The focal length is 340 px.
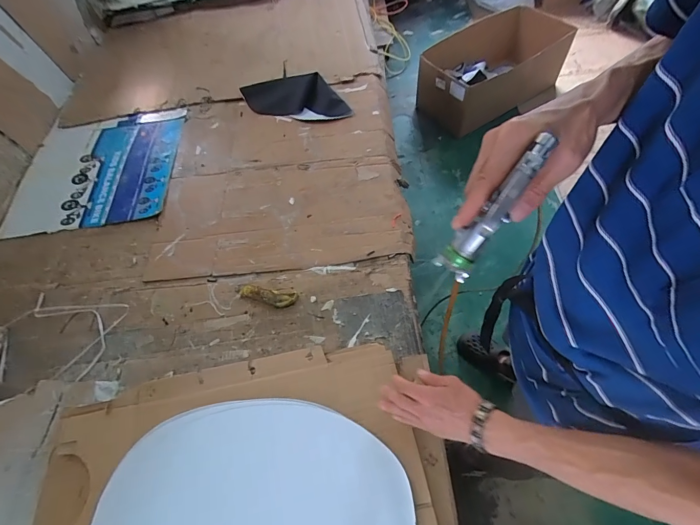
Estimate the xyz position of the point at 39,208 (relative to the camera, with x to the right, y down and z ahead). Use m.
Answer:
(-0.957, -0.167, 1.048)

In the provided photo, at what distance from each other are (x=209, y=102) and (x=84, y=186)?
491 millimetres

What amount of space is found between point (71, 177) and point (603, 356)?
142.0cm

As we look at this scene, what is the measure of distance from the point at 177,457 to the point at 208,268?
17.14 inches

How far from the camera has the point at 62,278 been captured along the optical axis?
0.892 m

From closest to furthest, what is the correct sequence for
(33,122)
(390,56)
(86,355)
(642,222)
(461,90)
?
(642,222) < (86,355) < (33,122) < (461,90) < (390,56)

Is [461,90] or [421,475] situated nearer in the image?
[421,475]

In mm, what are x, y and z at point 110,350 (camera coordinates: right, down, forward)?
(-525, 193, 744)

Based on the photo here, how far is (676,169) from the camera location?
27.8 cm

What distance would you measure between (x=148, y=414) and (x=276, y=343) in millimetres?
259

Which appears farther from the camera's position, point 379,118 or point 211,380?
point 379,118

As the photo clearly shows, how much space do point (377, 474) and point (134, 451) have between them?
0.403 m

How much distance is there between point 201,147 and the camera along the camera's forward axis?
1.096m

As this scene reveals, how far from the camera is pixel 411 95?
232.3 centimetres

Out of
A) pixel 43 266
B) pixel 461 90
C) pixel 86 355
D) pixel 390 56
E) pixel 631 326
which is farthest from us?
pixel 390 56

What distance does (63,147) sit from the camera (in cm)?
117.1

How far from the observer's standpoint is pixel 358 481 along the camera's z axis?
1.809ft

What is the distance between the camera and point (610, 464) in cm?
34.4

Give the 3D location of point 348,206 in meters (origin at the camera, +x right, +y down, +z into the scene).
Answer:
(-0.005, -0.152, 0.929)

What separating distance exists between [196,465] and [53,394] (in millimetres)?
359

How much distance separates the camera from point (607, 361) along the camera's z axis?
1.184 ft

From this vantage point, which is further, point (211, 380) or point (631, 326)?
point (211, 380)

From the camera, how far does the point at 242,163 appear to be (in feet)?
3.412
